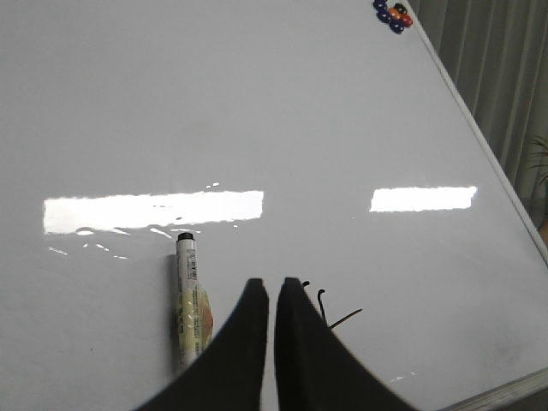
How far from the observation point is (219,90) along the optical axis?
475 millimetres

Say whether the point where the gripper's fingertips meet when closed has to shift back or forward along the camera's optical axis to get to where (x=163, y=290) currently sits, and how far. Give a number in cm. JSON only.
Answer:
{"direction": "forward", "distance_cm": 22.6}

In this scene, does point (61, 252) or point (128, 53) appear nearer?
point (61, 252)

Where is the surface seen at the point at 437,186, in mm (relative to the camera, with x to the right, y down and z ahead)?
(218, -3, 568)

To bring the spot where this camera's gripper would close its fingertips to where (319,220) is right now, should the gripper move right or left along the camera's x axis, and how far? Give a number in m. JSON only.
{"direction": "right", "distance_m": 0.049}

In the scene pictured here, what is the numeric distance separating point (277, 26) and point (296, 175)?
0.239 m

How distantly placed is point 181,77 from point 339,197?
21.8 cm

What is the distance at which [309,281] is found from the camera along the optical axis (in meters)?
0.408

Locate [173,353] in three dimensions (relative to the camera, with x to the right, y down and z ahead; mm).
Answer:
(-77, 125, 324)

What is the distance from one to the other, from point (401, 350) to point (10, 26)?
481 millimetres

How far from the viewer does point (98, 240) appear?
13.33 inches

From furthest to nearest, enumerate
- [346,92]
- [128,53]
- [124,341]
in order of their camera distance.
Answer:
1. [346,92]
2. [128,53]
3. [124,341]

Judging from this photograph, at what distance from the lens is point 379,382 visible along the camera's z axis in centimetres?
6.8

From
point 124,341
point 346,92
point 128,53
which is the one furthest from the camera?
point 346,92

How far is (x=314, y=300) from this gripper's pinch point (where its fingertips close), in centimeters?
29.5

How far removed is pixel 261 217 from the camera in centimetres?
41.8

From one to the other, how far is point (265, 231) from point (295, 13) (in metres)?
0.361

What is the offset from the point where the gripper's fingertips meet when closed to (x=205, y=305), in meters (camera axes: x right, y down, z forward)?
(-0.051, 0.054, 0.198)

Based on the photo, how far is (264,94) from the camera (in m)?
0.504

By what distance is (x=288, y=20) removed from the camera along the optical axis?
598 mm

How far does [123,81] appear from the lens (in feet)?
1.385

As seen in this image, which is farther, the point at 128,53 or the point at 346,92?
the point at 346,92

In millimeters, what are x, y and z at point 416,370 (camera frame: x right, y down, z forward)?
(138, 176, 413)

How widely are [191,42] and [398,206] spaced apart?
1.029 ft

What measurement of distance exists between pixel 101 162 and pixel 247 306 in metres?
0.316

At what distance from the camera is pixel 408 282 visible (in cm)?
46.2

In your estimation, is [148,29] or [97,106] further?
[148,29]
